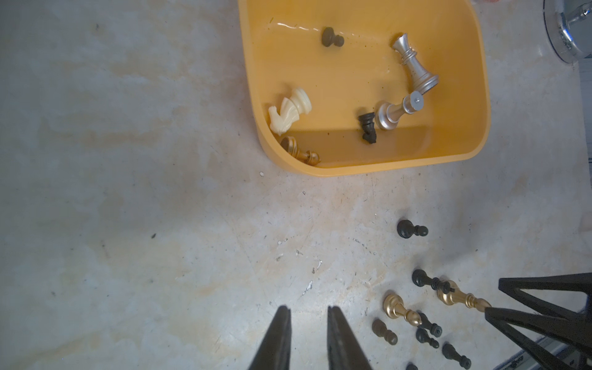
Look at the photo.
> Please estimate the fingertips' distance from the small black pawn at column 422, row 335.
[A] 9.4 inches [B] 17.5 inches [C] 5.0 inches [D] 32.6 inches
[A]
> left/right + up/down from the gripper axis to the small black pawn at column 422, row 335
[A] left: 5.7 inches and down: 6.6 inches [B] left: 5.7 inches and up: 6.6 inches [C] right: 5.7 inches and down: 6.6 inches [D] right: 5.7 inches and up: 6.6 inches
[C]
